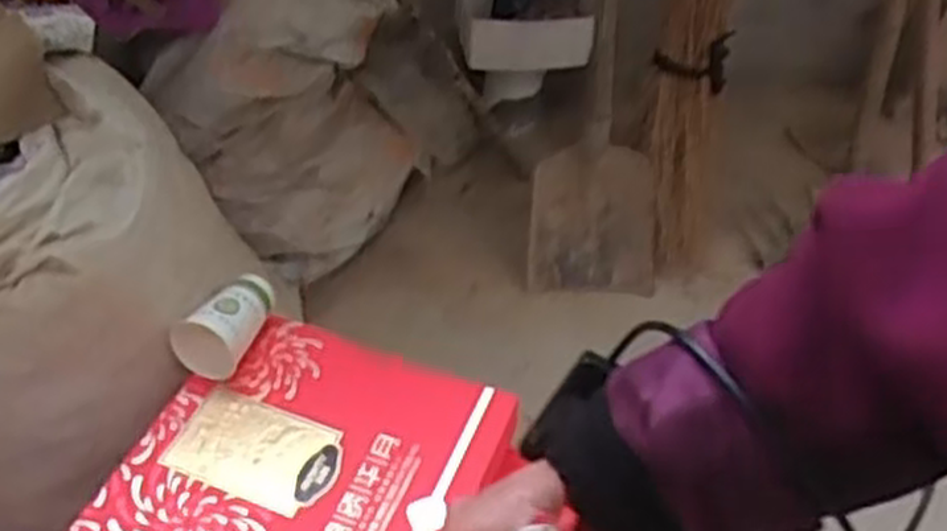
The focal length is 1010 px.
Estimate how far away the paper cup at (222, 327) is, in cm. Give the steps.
Opposite edges: (179, 362), (273, 289)
Real size ≈ 13.3 cm
Apparent size = √((273 - 179)² + (362 - 289)²) = 119 px
Distance from the camera = focal length · real size / apparent size = 1010 · 13.3 / 119 = 112.9 cm
